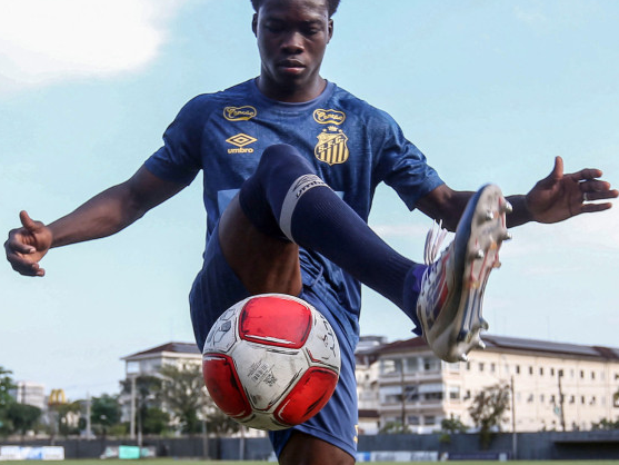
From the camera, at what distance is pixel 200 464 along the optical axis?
37.4 m

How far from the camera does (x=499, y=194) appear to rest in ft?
9.78

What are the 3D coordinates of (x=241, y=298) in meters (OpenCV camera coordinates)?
(-0.29, 0.28, 4.10)

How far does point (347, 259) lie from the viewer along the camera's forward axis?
3.38 metres

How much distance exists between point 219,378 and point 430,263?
102 centimetres

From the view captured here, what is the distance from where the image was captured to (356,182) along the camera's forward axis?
452 centimetres

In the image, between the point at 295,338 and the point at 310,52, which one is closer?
the point at 295,338

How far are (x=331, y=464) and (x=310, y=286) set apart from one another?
78 centimetres

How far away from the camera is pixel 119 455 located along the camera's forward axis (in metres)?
65.9

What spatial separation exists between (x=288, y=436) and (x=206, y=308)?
67 cm

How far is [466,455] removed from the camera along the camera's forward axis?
53414mm

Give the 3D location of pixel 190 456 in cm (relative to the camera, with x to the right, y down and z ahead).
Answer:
(-847, 1595, 6854)

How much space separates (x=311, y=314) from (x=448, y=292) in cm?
101

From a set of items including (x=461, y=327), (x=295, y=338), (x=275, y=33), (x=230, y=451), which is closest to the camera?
(x=461, y=327)

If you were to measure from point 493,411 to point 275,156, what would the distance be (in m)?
67.2

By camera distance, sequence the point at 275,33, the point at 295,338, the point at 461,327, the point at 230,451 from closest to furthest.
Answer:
the point at 461,327 < the point at 295,338 < the point at 275,33 < the point at 230,451

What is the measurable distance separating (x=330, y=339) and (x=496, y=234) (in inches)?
44.6

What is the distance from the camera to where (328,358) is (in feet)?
12.6

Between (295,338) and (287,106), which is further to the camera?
(287,106)

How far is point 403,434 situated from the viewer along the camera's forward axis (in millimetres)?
56191

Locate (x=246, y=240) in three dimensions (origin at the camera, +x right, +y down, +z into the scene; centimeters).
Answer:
(-26, 3, 394)

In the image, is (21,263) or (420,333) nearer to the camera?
(420,333)

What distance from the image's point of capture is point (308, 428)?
164 inches
